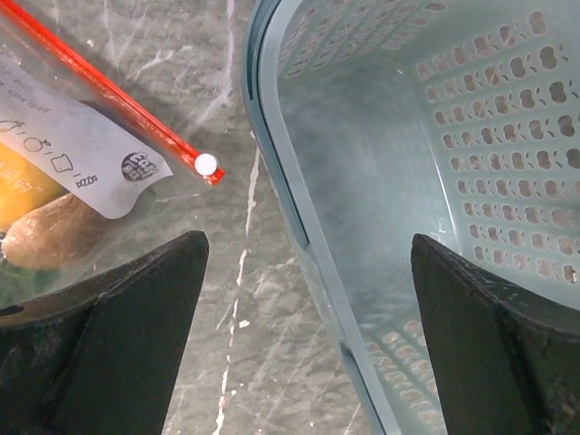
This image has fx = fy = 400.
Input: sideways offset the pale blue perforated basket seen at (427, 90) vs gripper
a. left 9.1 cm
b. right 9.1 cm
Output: b. right 9.1 cm
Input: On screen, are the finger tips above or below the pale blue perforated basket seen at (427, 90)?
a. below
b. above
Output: a. below
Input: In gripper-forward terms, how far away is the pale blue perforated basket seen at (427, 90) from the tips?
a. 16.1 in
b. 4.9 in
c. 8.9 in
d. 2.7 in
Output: c. 8.9 in
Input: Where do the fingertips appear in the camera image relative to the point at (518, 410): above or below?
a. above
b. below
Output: a. above
